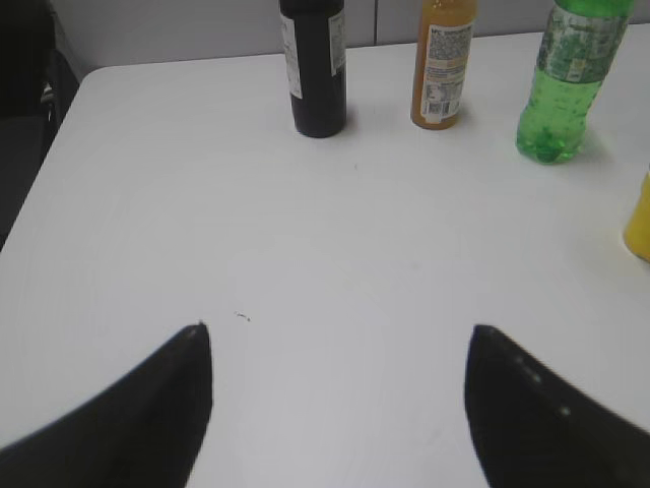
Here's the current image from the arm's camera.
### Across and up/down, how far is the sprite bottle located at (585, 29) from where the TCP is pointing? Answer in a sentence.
Move 191 mm to the right and 81 mm up to align with the sprite bottle located at (585, 29).

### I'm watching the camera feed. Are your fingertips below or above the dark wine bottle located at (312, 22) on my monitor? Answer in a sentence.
In the photo, the fingertips are below the dark wine bottle located at (312, 22).

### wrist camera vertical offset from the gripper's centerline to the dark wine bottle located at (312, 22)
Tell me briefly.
89 mm up in the wrist view.

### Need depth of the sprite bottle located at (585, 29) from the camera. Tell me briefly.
Around 381 mm.

